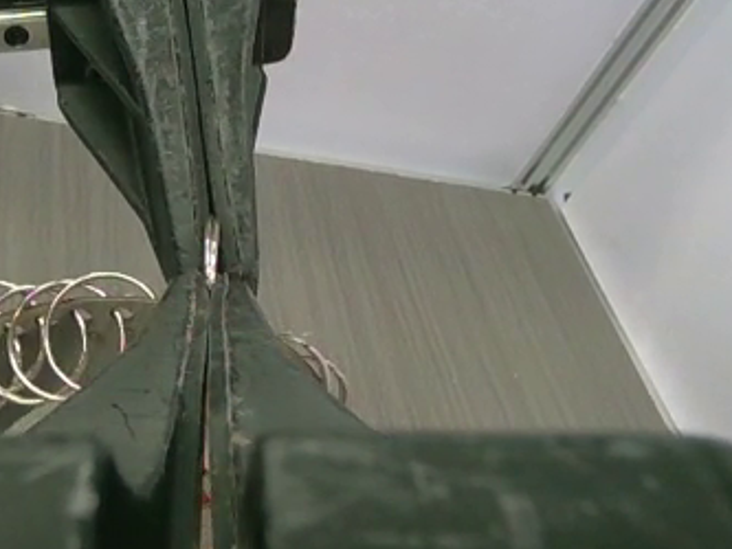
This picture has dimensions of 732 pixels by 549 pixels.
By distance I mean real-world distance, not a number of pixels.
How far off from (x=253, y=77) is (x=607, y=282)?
92.9 centimetres

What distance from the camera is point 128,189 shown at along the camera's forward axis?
0.18 m

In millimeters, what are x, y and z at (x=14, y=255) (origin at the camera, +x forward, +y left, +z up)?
(713, 303, 14)

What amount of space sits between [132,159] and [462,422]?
0.65 metres

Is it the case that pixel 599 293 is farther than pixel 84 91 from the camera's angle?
Yes

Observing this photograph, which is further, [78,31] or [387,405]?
[387,405]

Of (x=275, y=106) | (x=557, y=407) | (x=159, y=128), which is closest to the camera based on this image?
(x=159, y=128)

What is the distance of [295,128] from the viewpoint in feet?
3.29

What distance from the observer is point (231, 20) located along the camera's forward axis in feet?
0.50

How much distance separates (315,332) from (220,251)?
25.61 inches

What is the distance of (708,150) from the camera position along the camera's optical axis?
3.050 ft

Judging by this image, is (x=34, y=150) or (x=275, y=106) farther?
(x=275, y=106)

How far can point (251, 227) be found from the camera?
156 mm

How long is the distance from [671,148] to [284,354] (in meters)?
0.94

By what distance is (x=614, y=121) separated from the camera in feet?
3.45

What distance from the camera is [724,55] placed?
36.25 inches

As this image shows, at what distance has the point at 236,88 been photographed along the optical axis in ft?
0.50

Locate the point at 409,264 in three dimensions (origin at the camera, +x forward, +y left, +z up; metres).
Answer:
(0.920, -0.043, 0.011)

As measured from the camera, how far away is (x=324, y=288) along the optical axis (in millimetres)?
844

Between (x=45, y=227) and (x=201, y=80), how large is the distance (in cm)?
65.0

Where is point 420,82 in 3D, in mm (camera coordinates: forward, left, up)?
(995, -61, 220)

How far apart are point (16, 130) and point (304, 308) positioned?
0.34 meters

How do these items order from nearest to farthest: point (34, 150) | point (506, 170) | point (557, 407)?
point (34, 150), point (557, 407), point (506, 170)
